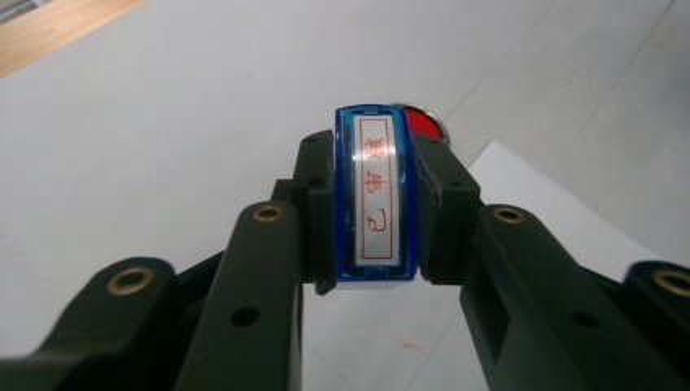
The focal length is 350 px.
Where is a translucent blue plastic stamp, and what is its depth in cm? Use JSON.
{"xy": [375, 158], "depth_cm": 10.2}
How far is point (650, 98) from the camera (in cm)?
30.9
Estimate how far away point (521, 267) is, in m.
0.063
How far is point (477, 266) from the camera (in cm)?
8.1
